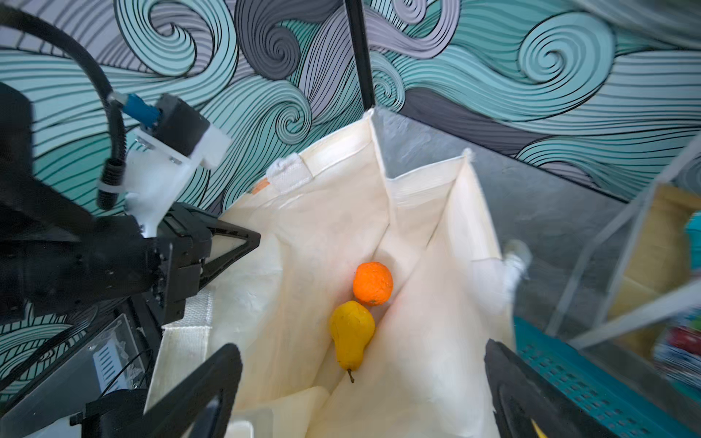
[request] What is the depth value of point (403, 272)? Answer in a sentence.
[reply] The z-distance from the camera to point (403, 272) is 437 mm.
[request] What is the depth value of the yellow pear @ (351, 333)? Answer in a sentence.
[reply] The z-distance from the camera to the yellow pear @ (351, 333) is 344 mm.
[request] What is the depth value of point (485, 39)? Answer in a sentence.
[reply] The z-distance from the camera to point (485, 39) is 474 mm.
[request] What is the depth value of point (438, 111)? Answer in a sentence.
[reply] The z-distance from the camera to point (438, 111) is 647 mm.
